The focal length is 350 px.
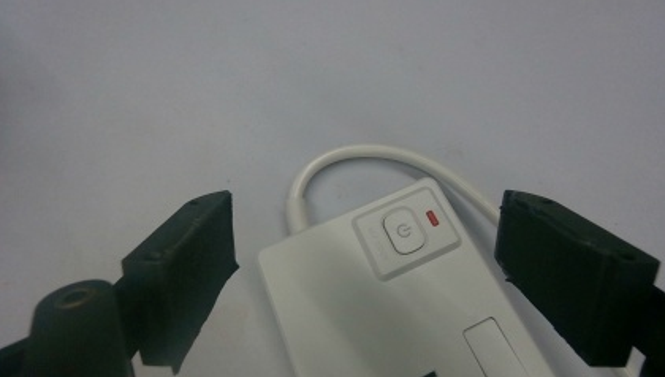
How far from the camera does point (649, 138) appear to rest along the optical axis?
18.0 cm

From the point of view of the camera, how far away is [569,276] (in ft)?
0.229

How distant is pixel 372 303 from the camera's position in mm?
134

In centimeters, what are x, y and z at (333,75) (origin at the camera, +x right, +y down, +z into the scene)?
(0.0, -6.9, 20.8)

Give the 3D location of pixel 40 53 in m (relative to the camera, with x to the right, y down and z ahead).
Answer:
(-0.195, -0.090, 0.229)

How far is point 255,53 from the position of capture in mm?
218

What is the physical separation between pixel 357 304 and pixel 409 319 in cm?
2.0

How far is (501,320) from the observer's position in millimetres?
128

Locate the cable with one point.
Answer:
[355, 152]

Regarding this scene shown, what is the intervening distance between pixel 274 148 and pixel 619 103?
0.193 m

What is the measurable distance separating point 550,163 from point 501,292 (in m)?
0.085

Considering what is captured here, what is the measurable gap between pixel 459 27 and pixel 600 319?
0.202 meters

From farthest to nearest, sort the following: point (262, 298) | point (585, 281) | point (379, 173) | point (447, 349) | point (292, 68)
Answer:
1. point (292, 68)
2. point (379, 173)
3. point (262, 298)
4. point (447, 349)
5. point (585, 281)

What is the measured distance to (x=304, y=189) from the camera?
0.178m

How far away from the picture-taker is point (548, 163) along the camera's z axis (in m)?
0.178

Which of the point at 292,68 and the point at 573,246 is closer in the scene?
the point at 573,246

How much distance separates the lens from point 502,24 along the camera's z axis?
216 mm

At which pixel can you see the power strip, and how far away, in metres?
[379,314], 0.132 metres

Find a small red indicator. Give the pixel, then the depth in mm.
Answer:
[431,217], 143 mm

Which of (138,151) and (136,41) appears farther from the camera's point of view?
(136,41)
